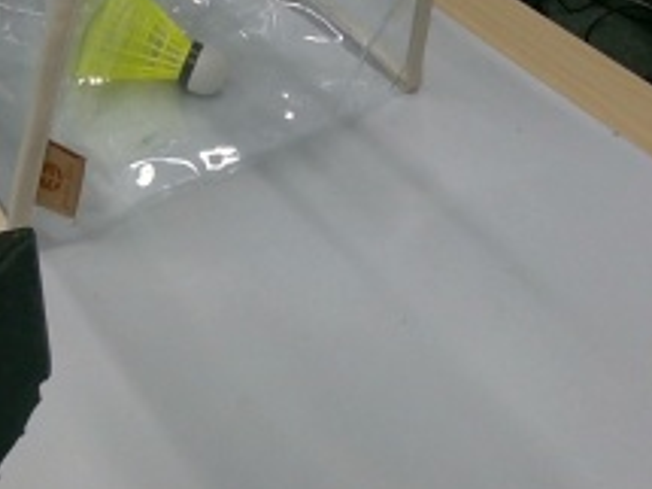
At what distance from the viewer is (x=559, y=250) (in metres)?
0.327

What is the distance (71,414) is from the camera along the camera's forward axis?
0.246 m

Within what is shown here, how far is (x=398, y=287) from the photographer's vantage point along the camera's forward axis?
301 millimetres

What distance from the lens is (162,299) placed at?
0.282 meters

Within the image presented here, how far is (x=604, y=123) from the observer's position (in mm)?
427

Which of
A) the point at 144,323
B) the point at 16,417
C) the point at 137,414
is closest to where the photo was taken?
the point at 16,417

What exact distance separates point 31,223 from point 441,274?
190 mm

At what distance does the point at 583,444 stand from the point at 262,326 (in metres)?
0.136

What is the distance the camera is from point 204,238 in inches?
11.97

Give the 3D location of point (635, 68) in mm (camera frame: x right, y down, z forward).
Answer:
(715, -409, 1534)

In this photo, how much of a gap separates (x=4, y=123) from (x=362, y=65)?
0.674 ft

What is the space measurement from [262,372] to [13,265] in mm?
195

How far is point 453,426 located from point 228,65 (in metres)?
0.235

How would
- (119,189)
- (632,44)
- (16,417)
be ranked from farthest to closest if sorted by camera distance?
(632,44), (119,189), (16,417)

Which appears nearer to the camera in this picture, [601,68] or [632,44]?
[601,68]

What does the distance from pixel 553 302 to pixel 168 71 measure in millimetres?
231

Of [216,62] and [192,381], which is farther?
[216,62]

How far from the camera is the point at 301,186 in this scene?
0.332 meters

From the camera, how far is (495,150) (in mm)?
367

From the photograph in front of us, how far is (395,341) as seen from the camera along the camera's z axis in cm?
28.4

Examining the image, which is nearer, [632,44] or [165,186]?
[165,186]

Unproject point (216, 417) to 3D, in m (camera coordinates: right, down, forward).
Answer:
(-0.042, 0.066, 0.253)

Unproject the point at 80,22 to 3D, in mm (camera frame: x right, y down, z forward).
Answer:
(-94, -84, 243)
